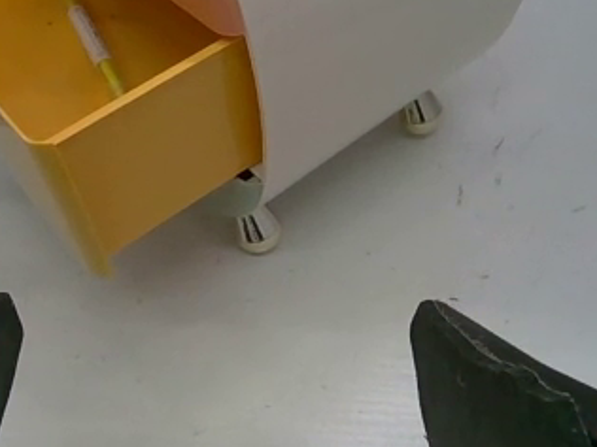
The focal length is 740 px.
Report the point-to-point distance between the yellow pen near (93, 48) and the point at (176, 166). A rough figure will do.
5 inches
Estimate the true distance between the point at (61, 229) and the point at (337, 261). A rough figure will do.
7 inches
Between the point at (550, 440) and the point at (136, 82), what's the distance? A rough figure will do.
12 inches
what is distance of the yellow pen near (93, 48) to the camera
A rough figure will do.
14 inches
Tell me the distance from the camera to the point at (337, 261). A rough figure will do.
16 inches
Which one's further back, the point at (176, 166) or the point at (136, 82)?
The point at (136, 82)
